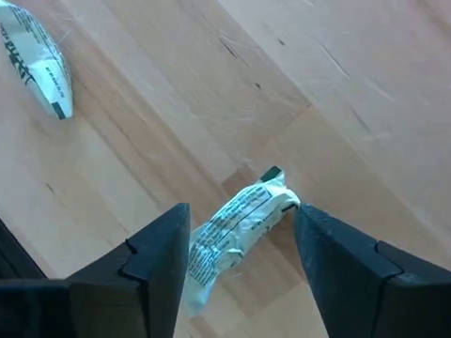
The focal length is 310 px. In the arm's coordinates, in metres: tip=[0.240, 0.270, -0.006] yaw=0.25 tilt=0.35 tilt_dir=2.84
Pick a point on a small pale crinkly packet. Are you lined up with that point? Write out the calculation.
Small pale crinkly packet: pixel (223, 239)
Spot straight below the gripper: (249, 219)
Error right in the image ≈ -0.008 m
Error up in the image ≈ -0.006 m
Image right, in the arm's axes = (cos(yaw), sin(yaw)) = (cos(0.25), sin(0.25)) = (0.969, 0.247)
Image up, in the arm's axes = (-sin(yaw), cos(yaw)) = (-0.247, 0.969)
Move = error right · image right + error up · image up = -0.008 · (0.969, 0.247) + (-0.006) · (-0.247, 0.969) = (-0.006, -0.008) m
New position = tip + move = (0.240, 0.270) + (-0.006, -0.008) = (0.234, 0.262) m
Length of the move = √((-0.006)² + (-0.008)²) = 0.010 m
Lined up (within 0.02 m)? 0.010 < 0.02, so yes
